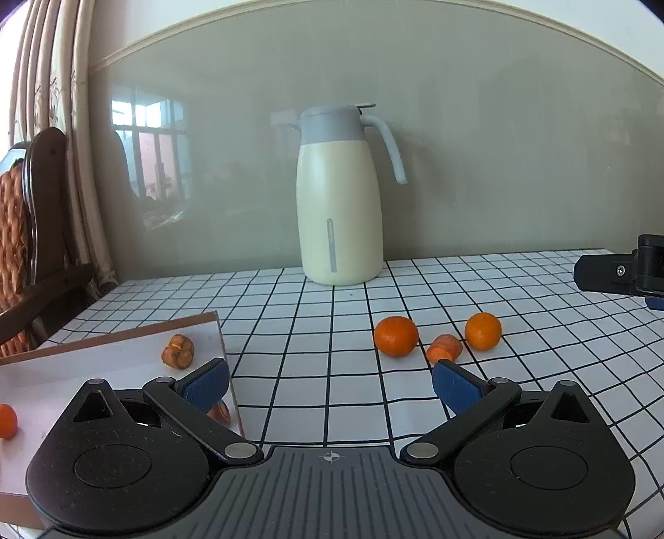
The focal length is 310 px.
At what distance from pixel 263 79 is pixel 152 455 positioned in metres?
0.608

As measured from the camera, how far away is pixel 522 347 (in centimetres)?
27.5

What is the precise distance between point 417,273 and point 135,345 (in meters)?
0.415

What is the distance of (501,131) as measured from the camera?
0.491 meters

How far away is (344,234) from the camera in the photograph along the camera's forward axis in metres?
0.436

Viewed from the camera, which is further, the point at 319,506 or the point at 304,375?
the point at 304,375

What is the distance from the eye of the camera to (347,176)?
415mm

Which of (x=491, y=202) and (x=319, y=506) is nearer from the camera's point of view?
(x=319, y=506)

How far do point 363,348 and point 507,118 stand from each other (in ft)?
1.764

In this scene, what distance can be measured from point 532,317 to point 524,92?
0.484m

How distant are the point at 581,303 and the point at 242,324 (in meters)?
0.469

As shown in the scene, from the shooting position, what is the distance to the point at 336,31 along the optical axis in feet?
1.440

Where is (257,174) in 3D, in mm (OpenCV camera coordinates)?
(-140, -210, 545)

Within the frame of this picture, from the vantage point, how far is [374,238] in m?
0.464

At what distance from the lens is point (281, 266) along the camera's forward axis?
60.4cm

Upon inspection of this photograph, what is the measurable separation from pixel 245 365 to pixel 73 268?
1.699 ft

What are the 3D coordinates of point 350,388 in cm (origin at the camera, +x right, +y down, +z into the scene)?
(1.6, 8.8, 25.7)

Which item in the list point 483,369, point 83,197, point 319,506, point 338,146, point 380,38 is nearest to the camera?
point 319,506

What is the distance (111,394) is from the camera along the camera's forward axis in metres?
0.073

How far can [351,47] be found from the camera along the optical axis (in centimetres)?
45.1

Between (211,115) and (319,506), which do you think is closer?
(319,506)

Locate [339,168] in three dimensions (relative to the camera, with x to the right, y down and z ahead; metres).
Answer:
(0.010, -0.165, 0.410)

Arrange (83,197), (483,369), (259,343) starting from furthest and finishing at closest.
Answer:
1. (83,197)
2. (259,343)
3. (483,369)
